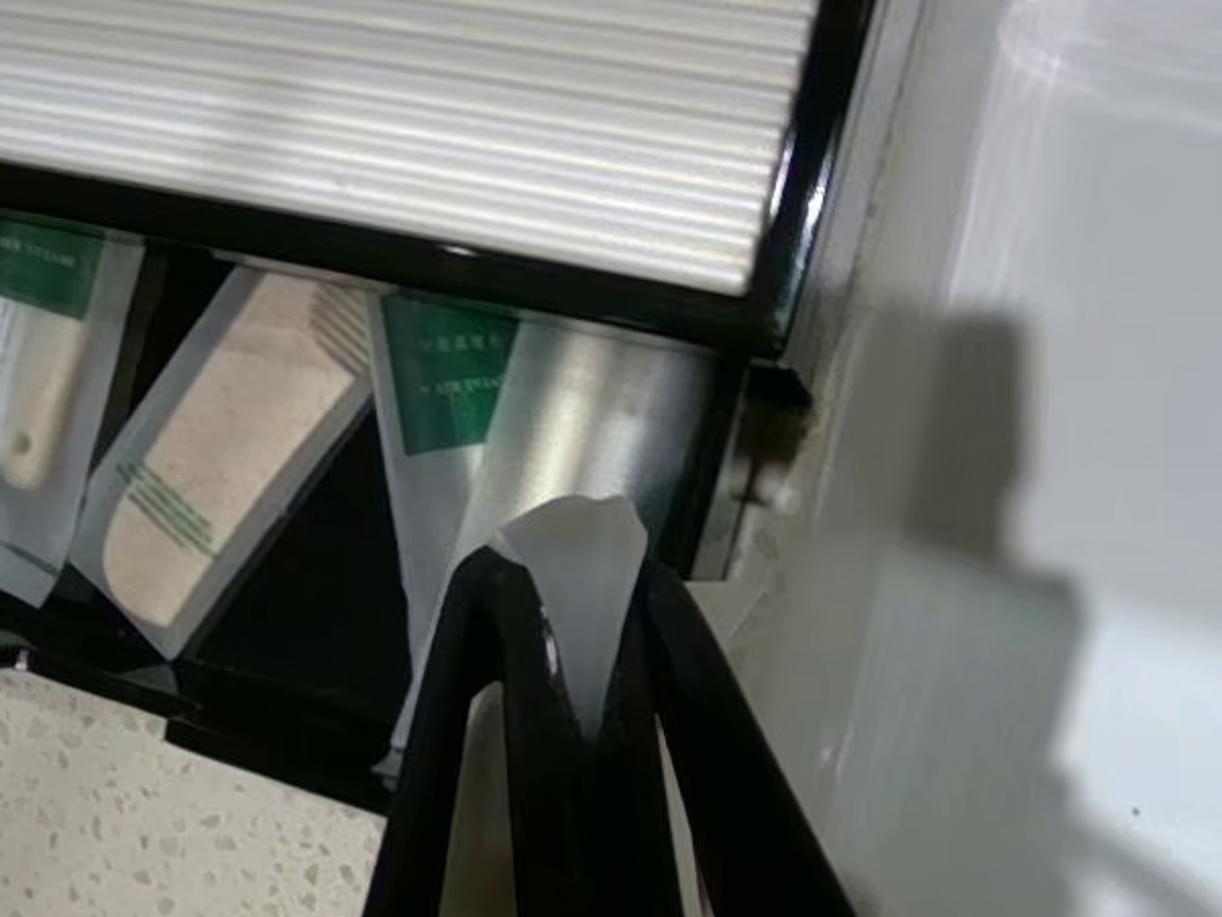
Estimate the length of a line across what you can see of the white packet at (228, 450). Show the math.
Real size ~ 3.8 cm
Endpoints: (148, 394), (296, 498)
Size in pixels = sqrt((296 - 148)**2 + (498 - 394)**2) = 181 px
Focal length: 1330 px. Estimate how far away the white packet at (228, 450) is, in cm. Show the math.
Distance = focal length * real size / size in pixels = 1330 * 3.8 / 181 = 27.9 cm
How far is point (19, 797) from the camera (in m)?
0.309
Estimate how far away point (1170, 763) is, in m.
0.348
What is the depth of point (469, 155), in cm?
19.3
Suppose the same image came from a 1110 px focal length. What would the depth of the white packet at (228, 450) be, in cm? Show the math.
Distance = focal length * real size / size in pixels = 1110 * 3.8 / 181 = 23.3 cm
